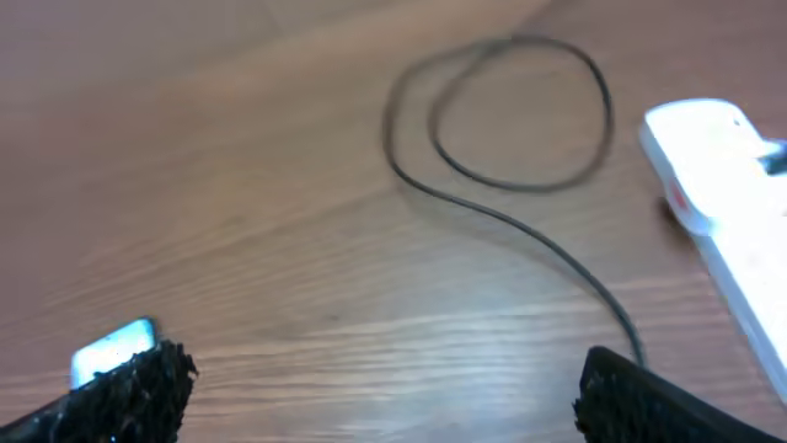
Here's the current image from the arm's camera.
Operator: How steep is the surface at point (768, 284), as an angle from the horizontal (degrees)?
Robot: 5 degrees
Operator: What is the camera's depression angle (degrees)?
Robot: 60 degrees
